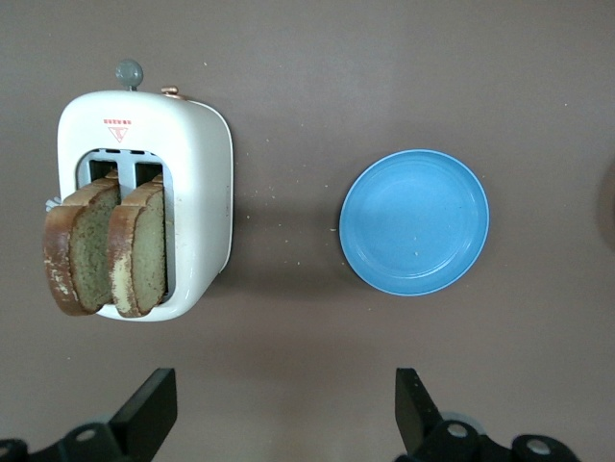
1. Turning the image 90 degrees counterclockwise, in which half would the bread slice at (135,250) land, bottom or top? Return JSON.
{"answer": "bottom"}
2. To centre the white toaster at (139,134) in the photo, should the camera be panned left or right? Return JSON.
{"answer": "left"}
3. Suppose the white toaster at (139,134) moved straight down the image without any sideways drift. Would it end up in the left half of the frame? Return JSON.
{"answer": "yes"}
